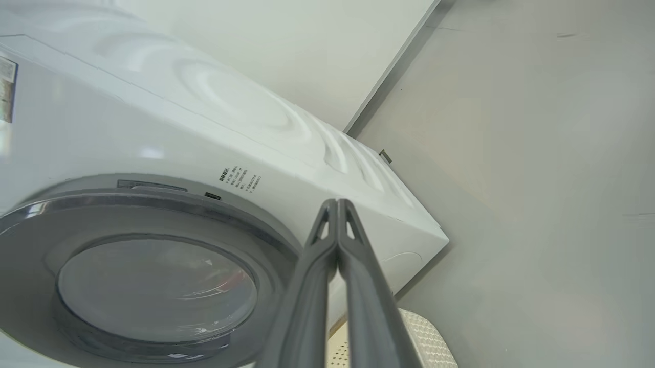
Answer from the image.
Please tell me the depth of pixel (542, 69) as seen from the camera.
Around 50.8 cm
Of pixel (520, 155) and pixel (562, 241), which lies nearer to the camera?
Pixel (562, 241)
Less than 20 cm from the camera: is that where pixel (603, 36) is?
No
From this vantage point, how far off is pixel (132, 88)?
Around 25.6 cm
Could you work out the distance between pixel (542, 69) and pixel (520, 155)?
Around 19.9 cm
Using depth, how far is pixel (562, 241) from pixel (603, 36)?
Around 38.8 cm
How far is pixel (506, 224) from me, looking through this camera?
Around 45.3 cm
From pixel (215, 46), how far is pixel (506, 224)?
Around 83.5 cm
